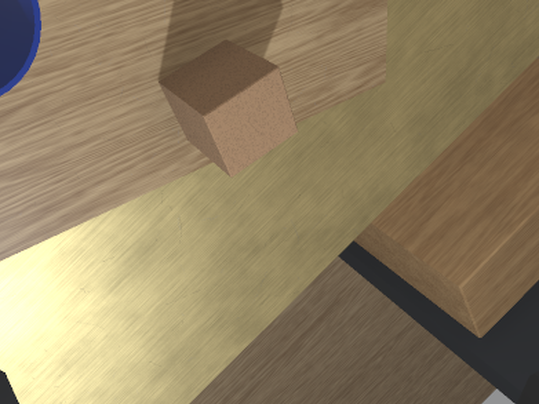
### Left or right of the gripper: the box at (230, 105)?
Left

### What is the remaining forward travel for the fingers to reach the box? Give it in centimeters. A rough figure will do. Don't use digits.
Twenty-eight centimetres

